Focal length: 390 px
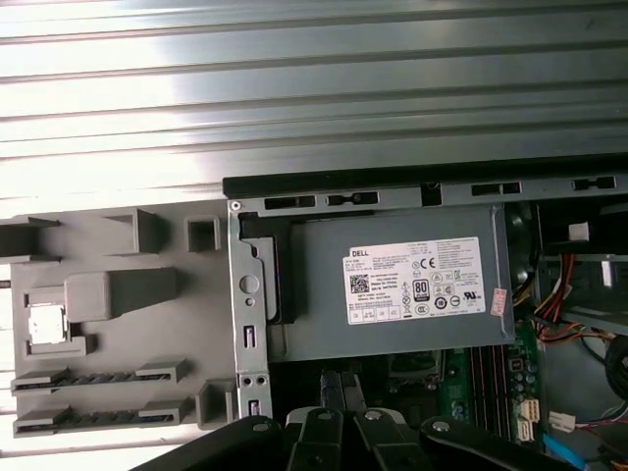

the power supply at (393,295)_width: 9 cm
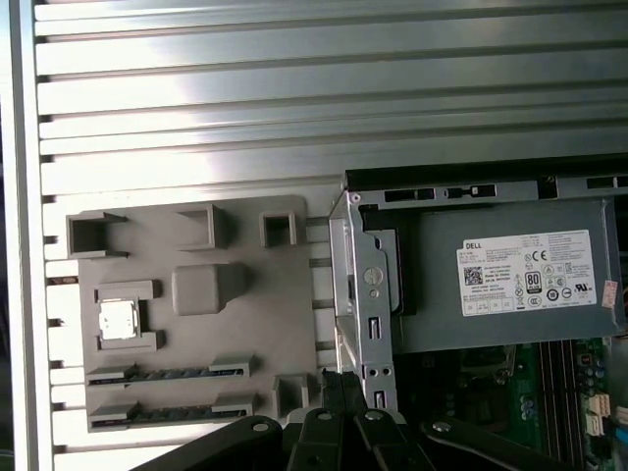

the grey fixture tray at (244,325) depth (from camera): 37 cm
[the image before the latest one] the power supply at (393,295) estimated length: 15 cm
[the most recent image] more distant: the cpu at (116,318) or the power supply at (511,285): the cpu
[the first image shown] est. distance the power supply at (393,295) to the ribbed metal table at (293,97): 25 cm
